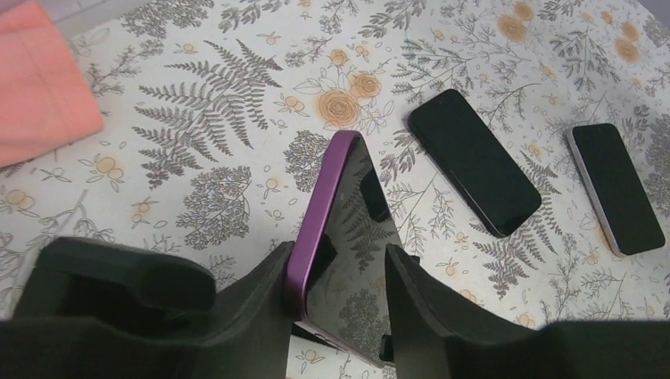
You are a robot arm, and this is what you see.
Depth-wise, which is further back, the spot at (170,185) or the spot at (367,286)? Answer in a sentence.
Of the spot at (170,185) and the spot at (367,286), the more remote from the camera is the spot at (170,185).
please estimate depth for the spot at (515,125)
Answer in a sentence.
The depth of the spot at (515,125) is 40.4 cm.
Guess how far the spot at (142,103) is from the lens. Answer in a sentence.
The z-distance from the camera to the spot at (142,103) is 31.3 cm.
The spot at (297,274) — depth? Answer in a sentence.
The spot at (297,274) has a depth from the camera of 11.5 cm.
